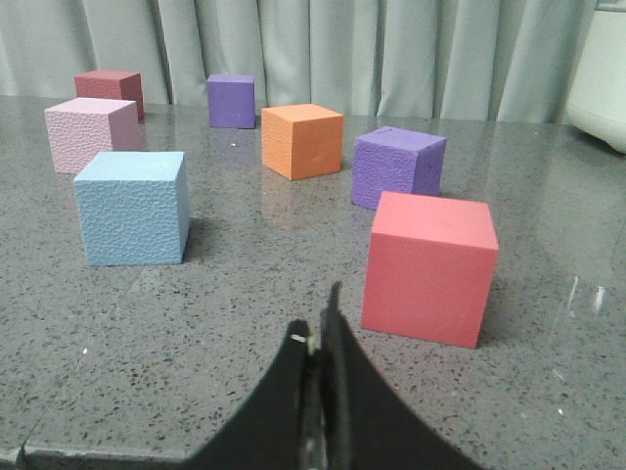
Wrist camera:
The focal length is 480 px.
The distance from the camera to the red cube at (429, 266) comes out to 0.240 m.
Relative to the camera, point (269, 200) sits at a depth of 0.428 m.
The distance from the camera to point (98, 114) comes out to 0.437 m.
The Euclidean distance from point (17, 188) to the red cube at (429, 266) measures 0.372 m.
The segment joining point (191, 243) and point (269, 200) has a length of 0.100 m.
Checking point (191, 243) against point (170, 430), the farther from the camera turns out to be point (191, 243).
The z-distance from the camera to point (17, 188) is 0.428 m.
